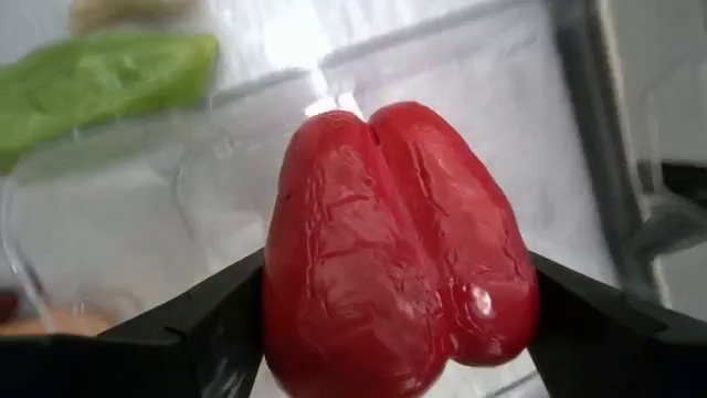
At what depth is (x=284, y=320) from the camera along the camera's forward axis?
73mm

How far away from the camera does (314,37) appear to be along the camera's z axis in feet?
0.665

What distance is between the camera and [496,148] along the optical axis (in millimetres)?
233

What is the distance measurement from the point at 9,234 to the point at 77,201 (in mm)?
38

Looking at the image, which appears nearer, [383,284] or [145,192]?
[383,284]

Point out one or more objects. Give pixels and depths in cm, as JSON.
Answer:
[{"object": "small red pepper", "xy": [399, 249], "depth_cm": 7.6}]

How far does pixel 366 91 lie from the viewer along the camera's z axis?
0.213 meters

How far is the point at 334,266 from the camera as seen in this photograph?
0.074m

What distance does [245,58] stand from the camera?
7.77 inches

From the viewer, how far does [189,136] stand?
19.8 cm

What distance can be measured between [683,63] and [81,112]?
365 mm

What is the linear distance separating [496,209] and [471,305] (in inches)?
0.95

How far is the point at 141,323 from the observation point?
6.2 cm

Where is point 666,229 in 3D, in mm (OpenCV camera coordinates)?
(211, 18, 241)

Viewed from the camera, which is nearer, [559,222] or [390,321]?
[390,321]

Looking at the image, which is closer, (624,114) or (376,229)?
(376,229)

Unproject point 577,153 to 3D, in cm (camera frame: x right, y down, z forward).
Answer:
(15.2, -3.4, 24.4)

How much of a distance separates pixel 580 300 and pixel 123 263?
0.219 m
